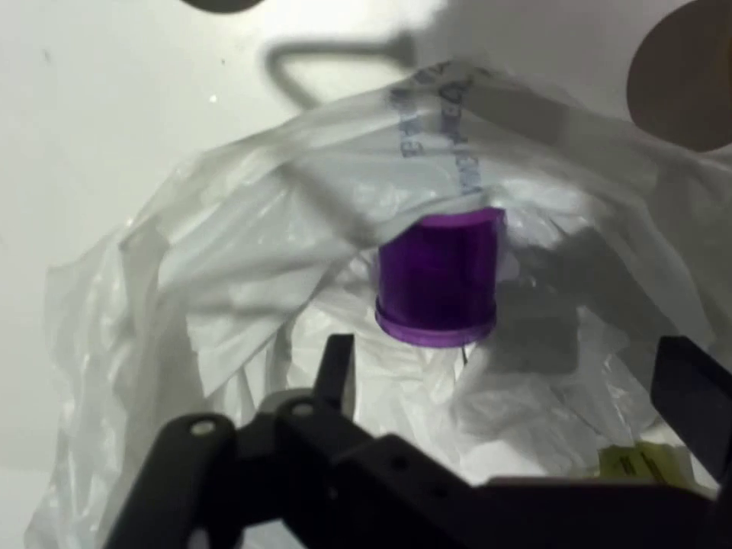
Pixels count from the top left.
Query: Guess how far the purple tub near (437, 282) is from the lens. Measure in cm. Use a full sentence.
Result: From where the picture was taken, the purple tub near (437, 282) is about 19.2 centimeters away.
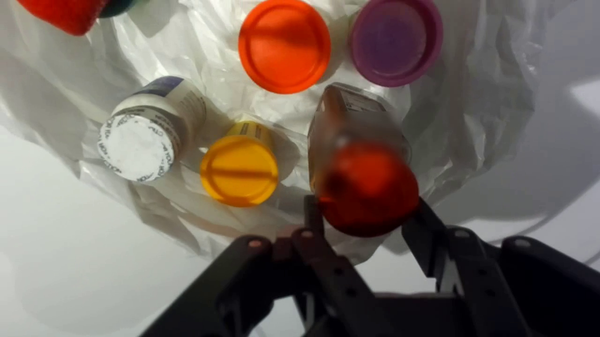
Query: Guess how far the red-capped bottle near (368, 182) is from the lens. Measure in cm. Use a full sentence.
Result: From where the picture was taken, the red-capped bottle near (368, 182) is about 14.8 centimeters away.
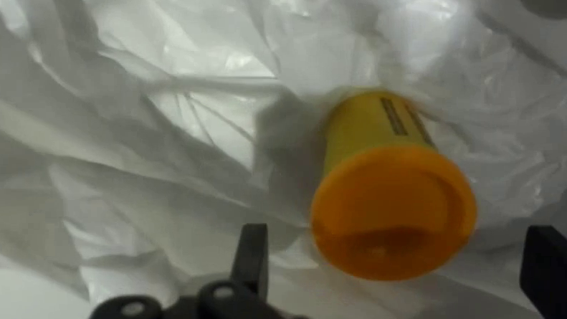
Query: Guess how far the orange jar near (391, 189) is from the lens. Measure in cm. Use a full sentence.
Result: From where the picture was taken, the orange jar near (391, 189) is about 15.7 centimeters away.
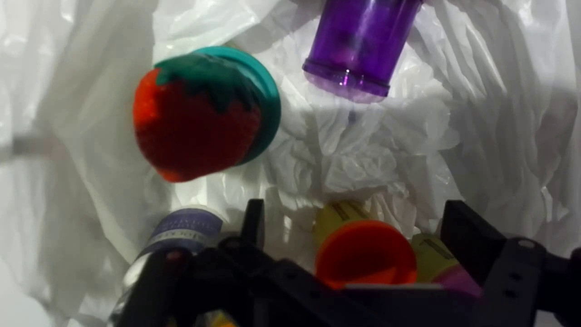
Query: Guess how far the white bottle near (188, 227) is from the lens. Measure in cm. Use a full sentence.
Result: From where the picture was taken, the white bottle near (188, 227) is about 17.4 centimeters away.
